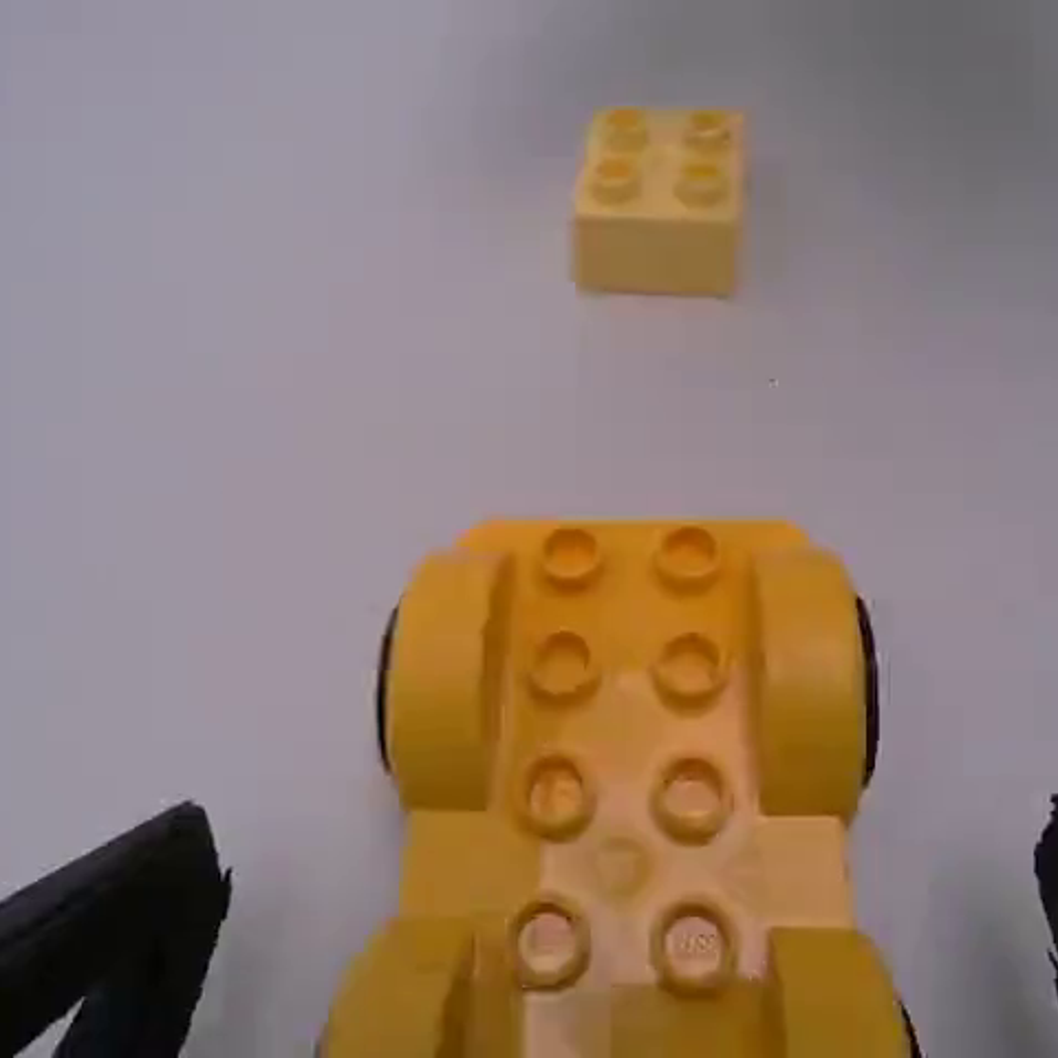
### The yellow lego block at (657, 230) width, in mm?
32mm

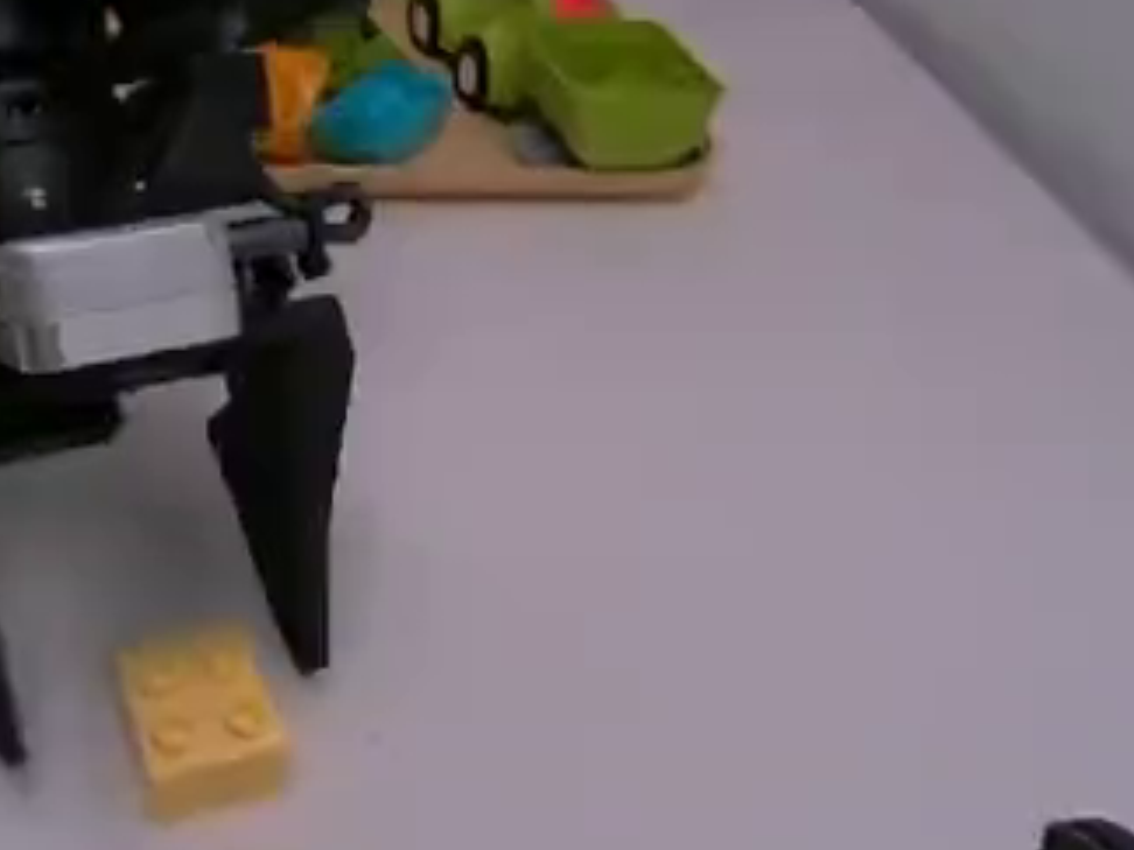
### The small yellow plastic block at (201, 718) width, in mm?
31mm

